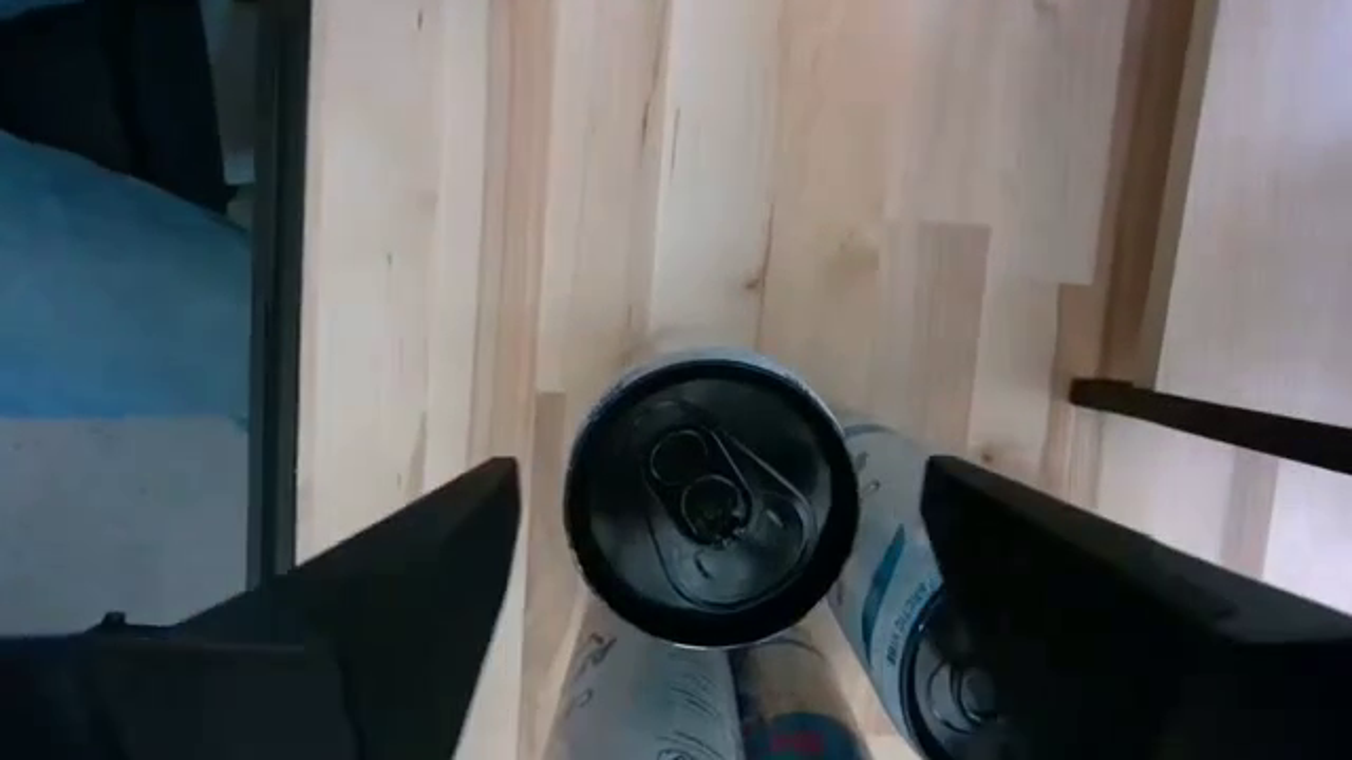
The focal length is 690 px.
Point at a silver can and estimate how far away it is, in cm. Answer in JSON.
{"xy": [645, 699], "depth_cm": 17.7}
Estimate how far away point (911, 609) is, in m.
0.134
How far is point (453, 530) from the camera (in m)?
0.079
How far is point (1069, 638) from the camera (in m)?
0.075
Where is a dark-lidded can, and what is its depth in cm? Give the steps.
Location: (710, 495)
Endpoints: (711, 351), (711, 644)
Apparent size = 644 − 351 = 293 px
Physical size ≈ 5.4 cm
Depth = focal length × physical size ÷ apparent size = 690 × 5.4 ÷ 293 = 12.7 cm
